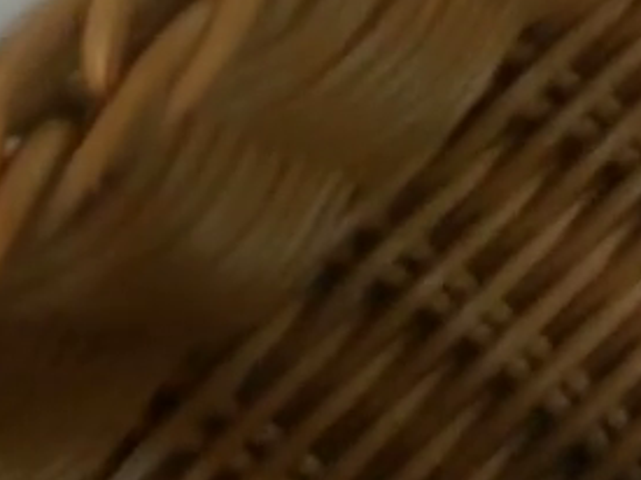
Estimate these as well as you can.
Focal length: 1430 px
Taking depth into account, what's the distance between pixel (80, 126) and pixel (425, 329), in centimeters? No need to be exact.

6 centimeters.

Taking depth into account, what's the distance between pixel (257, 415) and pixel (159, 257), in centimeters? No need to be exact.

3 centimeters.

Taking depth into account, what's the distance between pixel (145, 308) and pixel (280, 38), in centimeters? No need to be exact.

3 centimeters.

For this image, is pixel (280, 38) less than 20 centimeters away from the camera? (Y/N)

Y.

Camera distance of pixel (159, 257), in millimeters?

122 millimeters.

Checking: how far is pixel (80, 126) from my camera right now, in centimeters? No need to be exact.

10 centimeters.

